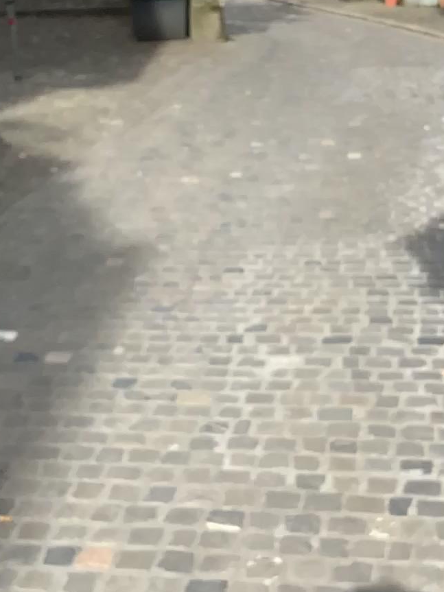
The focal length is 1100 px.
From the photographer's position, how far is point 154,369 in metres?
3.83

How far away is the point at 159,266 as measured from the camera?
4.90 metres

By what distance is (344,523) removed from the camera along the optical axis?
283 cm

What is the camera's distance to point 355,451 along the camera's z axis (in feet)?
10.5

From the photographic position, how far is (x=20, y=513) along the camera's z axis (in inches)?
116

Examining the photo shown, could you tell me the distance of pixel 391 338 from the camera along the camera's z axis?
397 centimetres

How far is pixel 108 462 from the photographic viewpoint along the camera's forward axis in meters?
3.20

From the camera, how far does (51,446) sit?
3304mm
